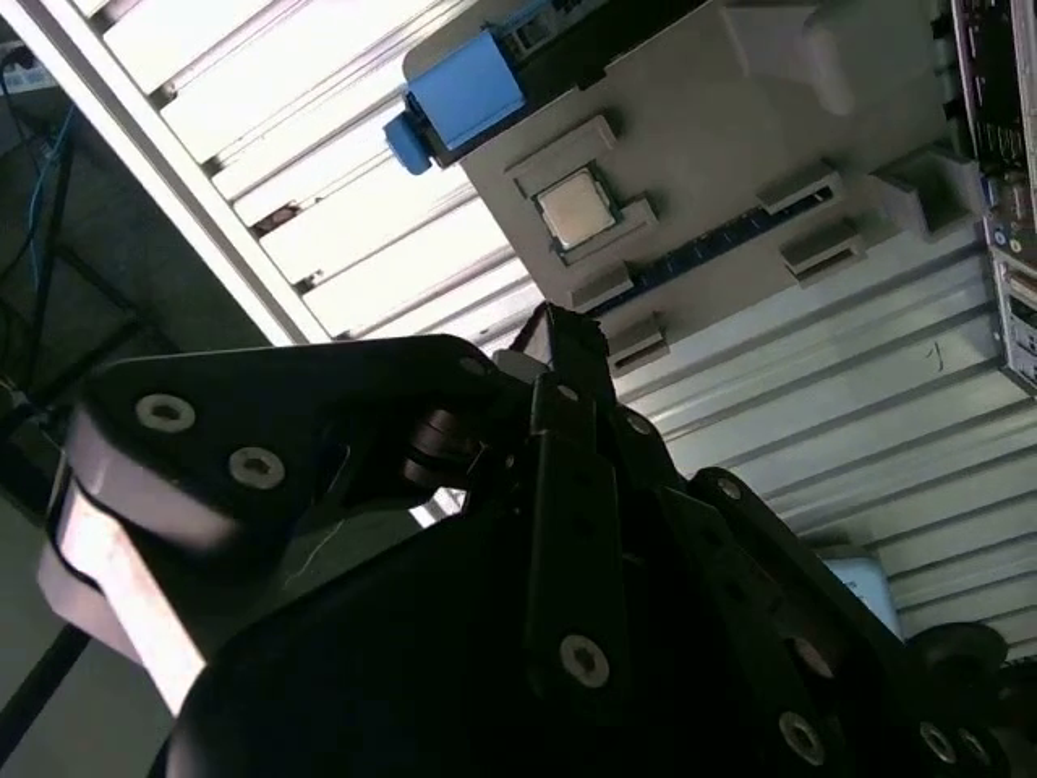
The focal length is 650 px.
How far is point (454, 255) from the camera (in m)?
0.37
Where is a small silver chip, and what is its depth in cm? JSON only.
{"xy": [574, 206], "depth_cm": 33.5}
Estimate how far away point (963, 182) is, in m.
0.30
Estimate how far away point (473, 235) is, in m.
0.36
